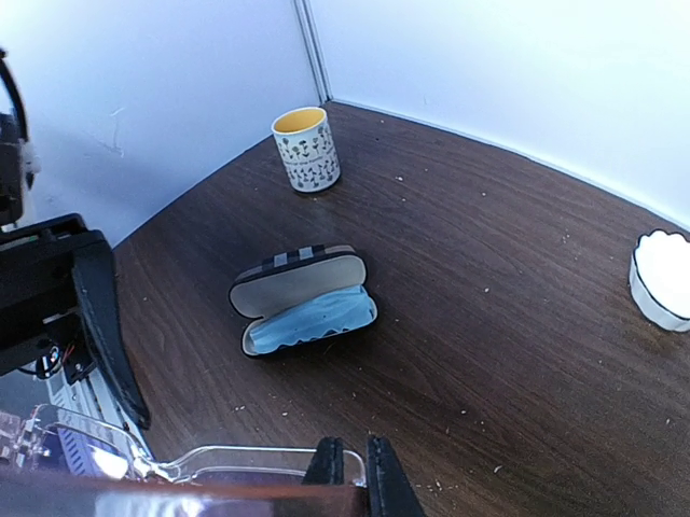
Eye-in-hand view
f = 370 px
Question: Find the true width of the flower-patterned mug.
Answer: About 8.3 centimeters.

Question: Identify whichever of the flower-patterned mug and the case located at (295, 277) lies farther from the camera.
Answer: The flower-patterned mug.

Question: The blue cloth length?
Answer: About 14.4 centimeters.

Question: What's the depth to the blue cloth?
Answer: About 40.3 centimeters.

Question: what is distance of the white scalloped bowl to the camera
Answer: About 34.3 centimeters.

